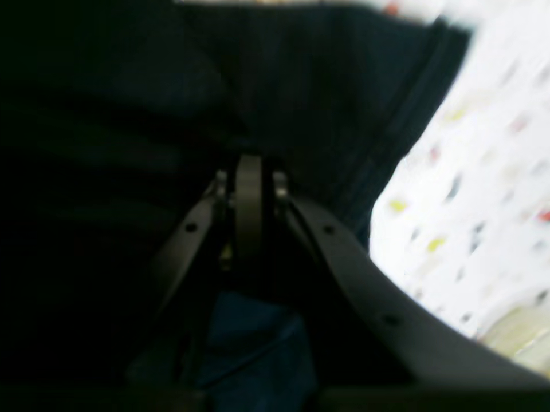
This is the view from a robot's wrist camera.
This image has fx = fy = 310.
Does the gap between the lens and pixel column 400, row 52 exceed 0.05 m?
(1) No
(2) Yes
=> 2
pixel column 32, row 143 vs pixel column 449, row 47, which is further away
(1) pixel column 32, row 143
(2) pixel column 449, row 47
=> 2
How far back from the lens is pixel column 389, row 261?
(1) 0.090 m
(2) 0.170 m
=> 2
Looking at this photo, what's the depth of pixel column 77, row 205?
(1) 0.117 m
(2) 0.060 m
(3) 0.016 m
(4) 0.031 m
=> 1
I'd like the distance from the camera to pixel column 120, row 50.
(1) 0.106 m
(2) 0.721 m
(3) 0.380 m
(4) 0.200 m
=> 1
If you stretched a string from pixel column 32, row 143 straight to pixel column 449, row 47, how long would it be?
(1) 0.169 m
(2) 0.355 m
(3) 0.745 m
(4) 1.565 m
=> 1
